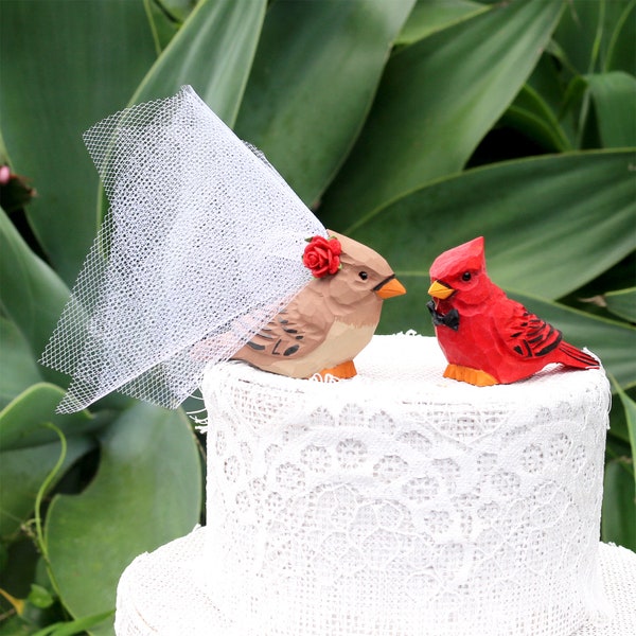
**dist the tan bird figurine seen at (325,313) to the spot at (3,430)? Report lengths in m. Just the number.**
0.229

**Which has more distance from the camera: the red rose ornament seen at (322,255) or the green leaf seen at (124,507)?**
green leaf

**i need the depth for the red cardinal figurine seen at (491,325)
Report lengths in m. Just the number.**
0.579

